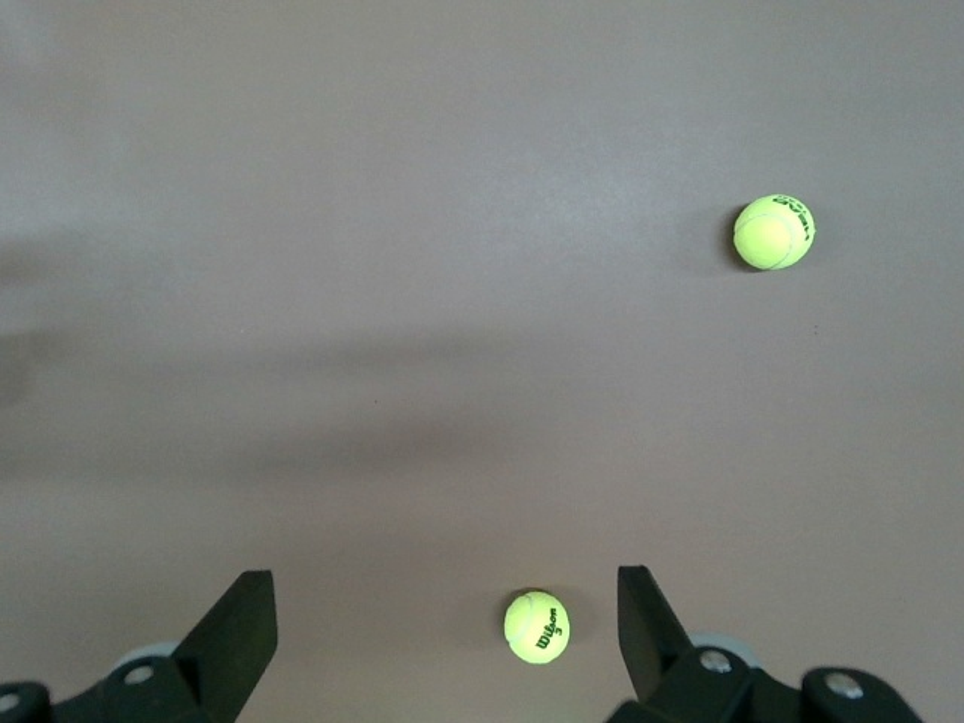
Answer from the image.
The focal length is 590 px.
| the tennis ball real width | 6.8cm |
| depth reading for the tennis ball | 58.4cm |
